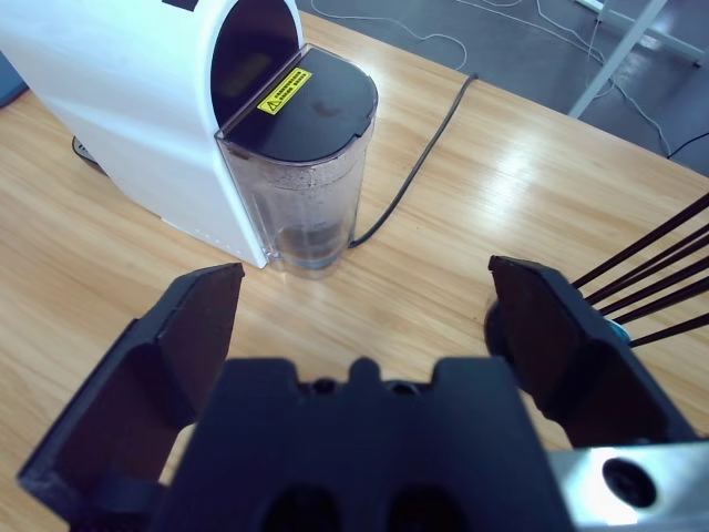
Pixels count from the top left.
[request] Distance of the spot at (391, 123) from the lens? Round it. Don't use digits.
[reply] forty-four centimetres
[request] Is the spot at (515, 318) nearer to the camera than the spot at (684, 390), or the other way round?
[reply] the spot at (515, 318)
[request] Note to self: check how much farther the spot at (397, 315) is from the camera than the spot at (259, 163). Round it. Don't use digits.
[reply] fourteen centimetres
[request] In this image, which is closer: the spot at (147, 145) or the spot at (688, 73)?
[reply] the spot at (147, 145)
